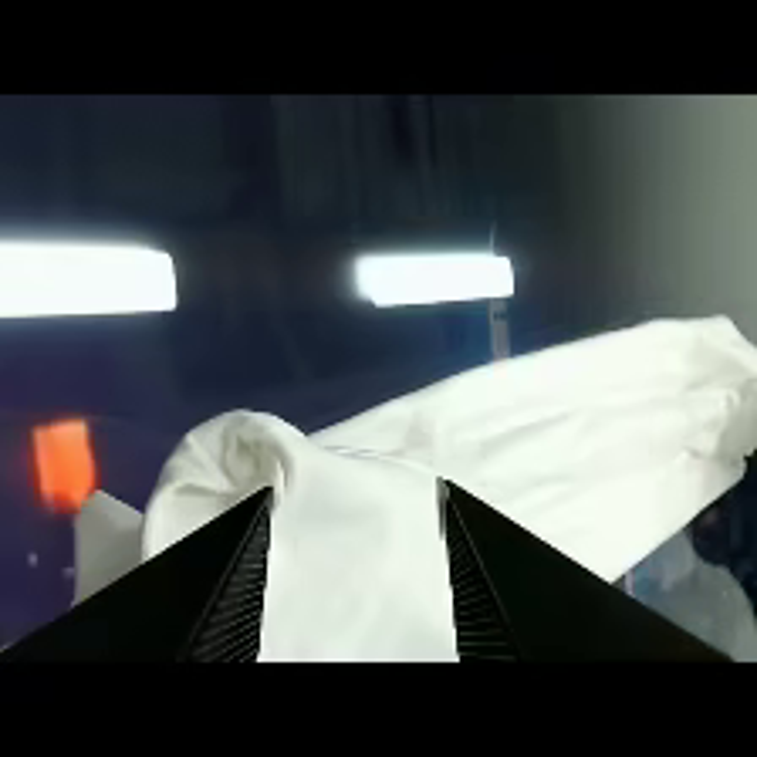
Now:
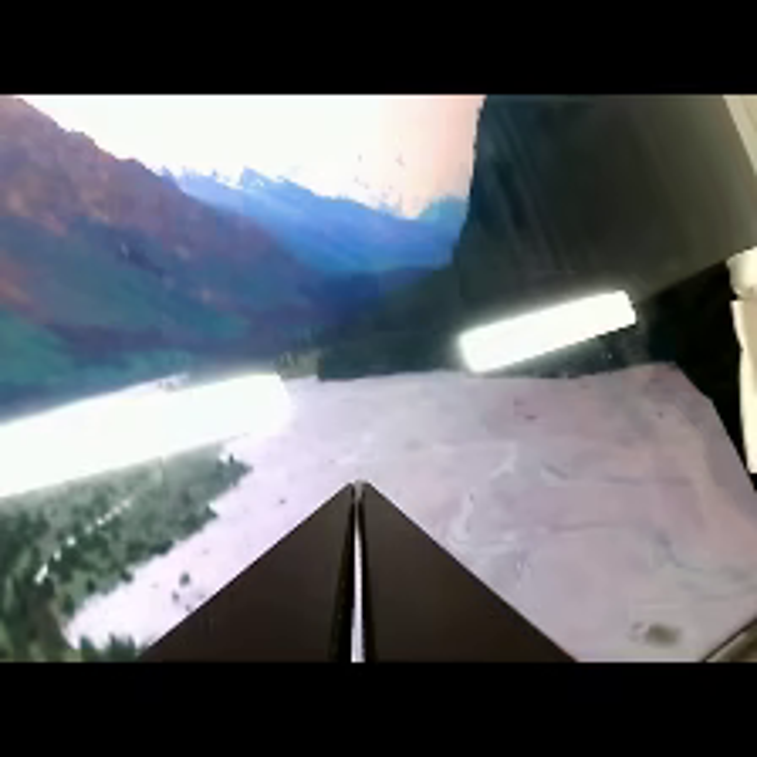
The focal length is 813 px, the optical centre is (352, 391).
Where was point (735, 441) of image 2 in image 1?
out of view
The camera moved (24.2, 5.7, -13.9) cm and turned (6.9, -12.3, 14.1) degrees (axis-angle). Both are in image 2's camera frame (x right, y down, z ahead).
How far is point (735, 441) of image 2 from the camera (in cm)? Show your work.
In image 1: out of view, so can't triangulate
Depth by eye ≈ 85.7 cm
